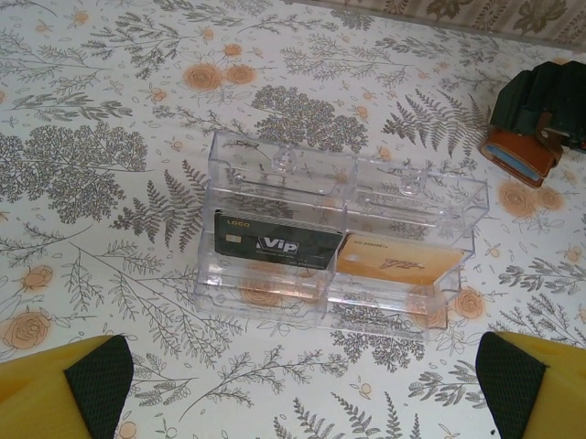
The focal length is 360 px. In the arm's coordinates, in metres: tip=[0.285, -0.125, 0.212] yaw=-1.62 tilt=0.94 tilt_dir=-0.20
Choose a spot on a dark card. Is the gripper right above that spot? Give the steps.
Dark card: at (275, 242)
Where the gripper would land: (252, 384)
Gap right in the image ≈ 0.009 m
Gap up in the image ≈ 0.092 m
Image right, in the arm's axes = (cos(yaw), sin(yaw)) = (cos(-1.62), sin(-1.62)) = (-0.049, -0.999)
Image up, in the arm's axes = (-sin(yaw), cos(yaw)) = (0.999, -0.049)
Move = gap right · image right + gap up · image up = 0.009 · (-0.049, -0.999) + 0.092 · (0.999, -0.049) = (0.091, -0.013) m
Target = tip + move = (0.285, -0.125) + (0.091, -0.013) = (0.376, -0.138) m
Distance to move = √(0.091² + (-0.013)²) = 0.092 m
Lined up (within 0.02 m)? 0.092 ≥ 0.02, so no
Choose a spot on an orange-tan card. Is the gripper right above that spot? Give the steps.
Orange-tan card: at (403, 265)
Where the gripper would land: (252, 384)
Gap right in the image ≈ 0.107 m
Gap up in the image ≈ 0.079 m
Image right, in the arm's axes = (cos(yaw), sin(yaw)) = (cos(-1.62), sin(-1.62)) = (-0.049, -0.999)
Image up, in the arm's axes = (-sin(yaw), cos(yaw)) = (0.999, -0.049)
Move = gap right · image right + gap up · image up = 0.107 · (-0.049, -0.999) + 0.079 · (0.999, -0.049) = (0.074, -0.111) m
Target = tip + move = (0.285, -0.125) + (0.074, -0.111) = (0.359, -0.236) m
Distance to move = √(0.074² + (-0.111)²) = 0.133 m
Lined up (within 0.02 m)? 0.133 ≥ 0.02, so no
